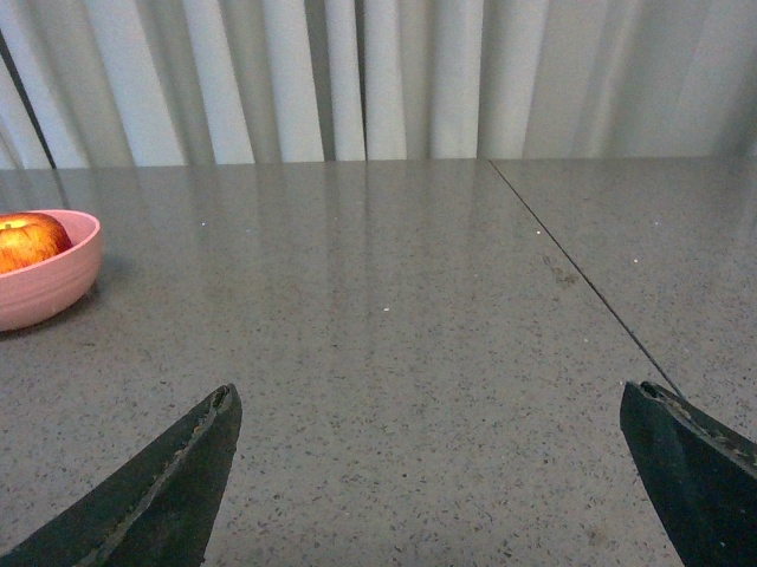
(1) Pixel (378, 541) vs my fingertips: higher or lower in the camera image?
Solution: lower
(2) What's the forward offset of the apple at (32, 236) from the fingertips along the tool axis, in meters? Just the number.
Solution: 0.241
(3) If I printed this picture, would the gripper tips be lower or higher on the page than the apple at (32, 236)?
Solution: lower
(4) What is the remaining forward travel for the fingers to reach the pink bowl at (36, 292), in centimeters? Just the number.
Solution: 19.3
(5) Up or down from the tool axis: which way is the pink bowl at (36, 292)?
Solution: down
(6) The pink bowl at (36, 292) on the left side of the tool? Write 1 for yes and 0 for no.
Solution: 1
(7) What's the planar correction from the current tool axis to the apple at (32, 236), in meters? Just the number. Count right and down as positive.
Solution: -0.265, 0.070
